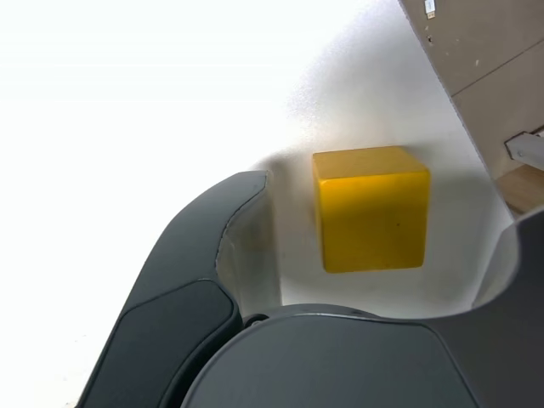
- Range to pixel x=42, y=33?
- It's about 14 centimeters away.
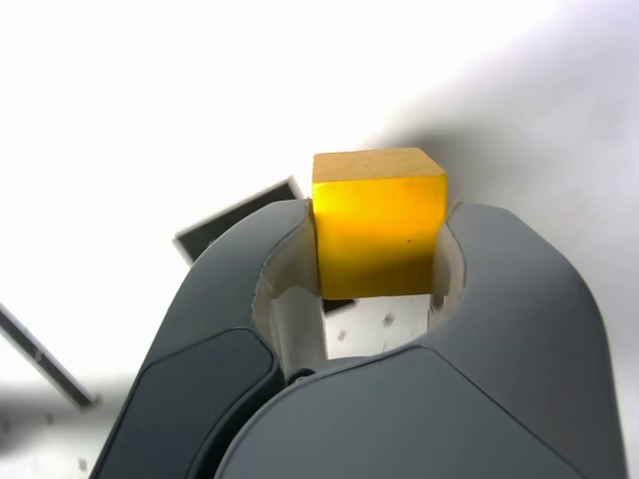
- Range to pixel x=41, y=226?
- It's about 28 centimeters away.
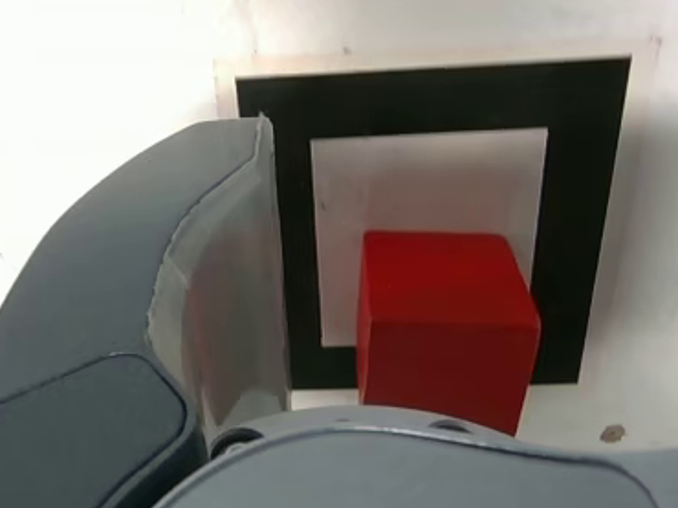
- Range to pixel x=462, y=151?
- It's about 19 centimeters away.
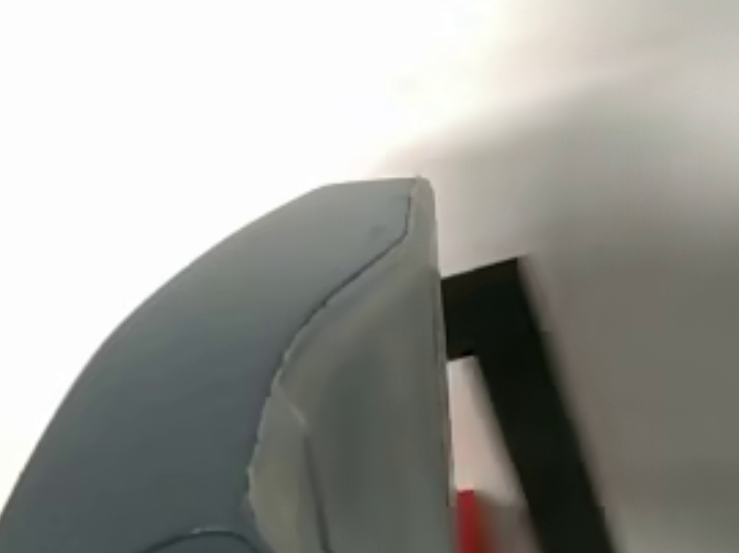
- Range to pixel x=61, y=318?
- It's about 23 centimeters away.
